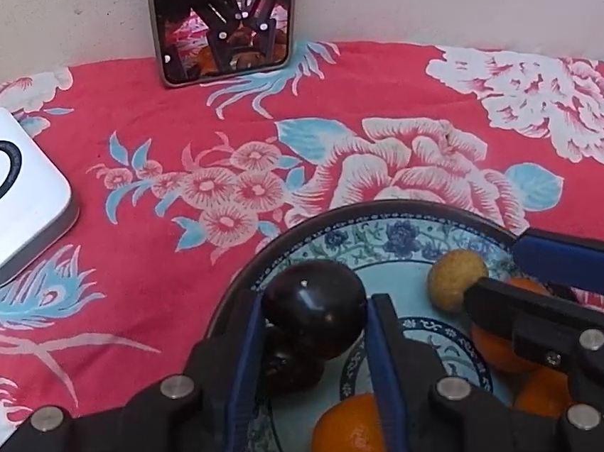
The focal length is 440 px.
the dark round fruit at (315, 302), width
Reply in plain English. It's about 2.7 centimeters across.
How far does the dark round fruit at (315, 302) lie from the point of view of this shot? Reply in plain English. I'd say 11.0 centimeters.
What's the distance to the blue-patterned plate from the camera position? Reply in plain English. It's about 17.2 centimeters away.
